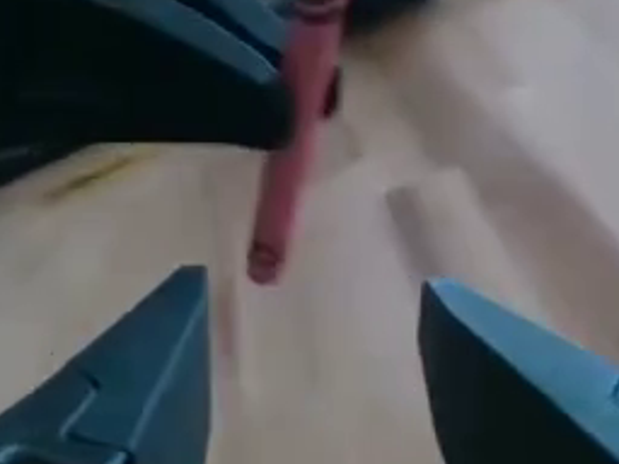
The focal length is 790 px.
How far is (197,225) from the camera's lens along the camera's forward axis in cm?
48.2

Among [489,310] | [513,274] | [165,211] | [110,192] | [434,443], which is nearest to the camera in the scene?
[489,310]

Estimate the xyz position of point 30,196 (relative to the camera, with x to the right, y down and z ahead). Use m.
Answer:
(-0.224, -0.028, 0.613)

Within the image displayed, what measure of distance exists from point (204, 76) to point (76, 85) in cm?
3.1

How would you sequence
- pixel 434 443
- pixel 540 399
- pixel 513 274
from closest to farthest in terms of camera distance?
1. pixel 540 399
2. pixel 434 443
3. pixel 513 274

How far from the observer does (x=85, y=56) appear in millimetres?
147

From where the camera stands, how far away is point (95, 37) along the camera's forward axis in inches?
5.63

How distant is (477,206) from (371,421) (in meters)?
0.128

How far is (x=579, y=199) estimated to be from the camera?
0.371 metres

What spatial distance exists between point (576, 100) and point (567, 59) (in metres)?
0.045

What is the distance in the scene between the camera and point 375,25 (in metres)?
0.596

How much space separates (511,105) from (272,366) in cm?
20.4

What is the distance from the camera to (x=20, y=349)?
457 millimetres

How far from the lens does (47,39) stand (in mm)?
149

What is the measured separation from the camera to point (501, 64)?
0.484 m

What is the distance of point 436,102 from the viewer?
0.480 meters

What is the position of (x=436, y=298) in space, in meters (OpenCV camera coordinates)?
(0.016, 0.008, 0.104)

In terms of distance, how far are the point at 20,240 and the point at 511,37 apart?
1.211ft

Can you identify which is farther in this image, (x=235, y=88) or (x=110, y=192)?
(x=110, y=192)

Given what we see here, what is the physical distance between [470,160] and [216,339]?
16.4 cm

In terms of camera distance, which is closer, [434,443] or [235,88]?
[235,88]

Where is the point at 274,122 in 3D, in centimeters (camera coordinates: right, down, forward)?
(-0.6, -2.0, 13.8)
